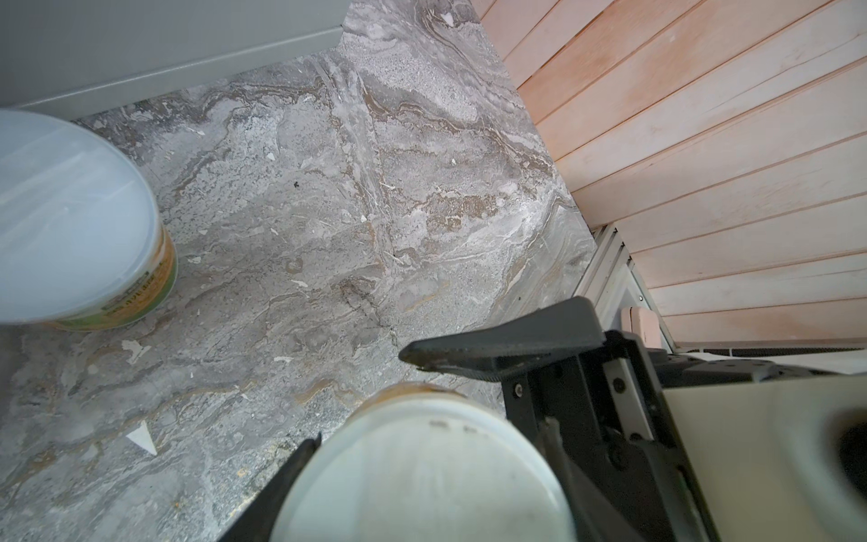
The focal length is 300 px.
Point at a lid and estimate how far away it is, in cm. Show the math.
Location: (79, 215)
Opposite edges: (79, 127), (79, 310)
Span in pixels = 310 − 127 = 183 px
Real span ≈ 6.9 cm
Depth = focal length × real span / span in pixels = 300 × 6.9 / 183 = 11.3 cm
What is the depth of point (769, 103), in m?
0.378
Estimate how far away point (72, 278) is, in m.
0.116
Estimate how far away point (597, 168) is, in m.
0.529
